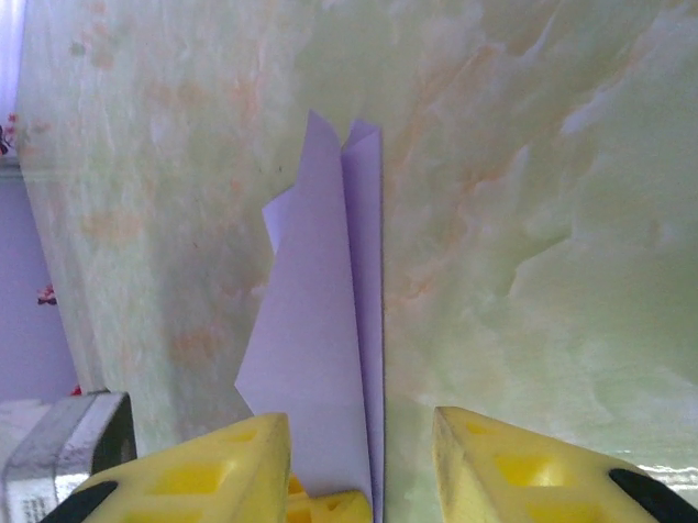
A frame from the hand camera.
Operator: Can you tell how far the plane at (x=322, y=327) is from the camera in cm? Round it. Just the number.
Robot: 18
Operator: From where the camera sits, does point (x=467, y=33) lie nearer than point (x=79, y=108)? (Y/N)
Robot: Y.
Operator: Of the two, point (x=209, y=163) and point (x=351, y=175), which one is farther back?
Robot: point (x=209, y=163)
Operator: Which lies at a shorter distance from the camera: point (x=151, y=370) or point (x=335, y=413)?
Robot: point (x=335, y=413)
Operator: Determine whether point (x=490, y=338) is positioned at a distance of less than 20 centimetres from the camera. (Y/N)
Robot: Y.
Operator: Kindly provide the distance between point (x=490, y=338) and the plane at (x=322, y=327). Measure in cm. Round it. Just the number.
Robot: 7
Operator: I'm wondering how far point (x=209, y=163) is from point (x=151, y=370). Measure in cm. Round it. Just the number.
Robot: 23
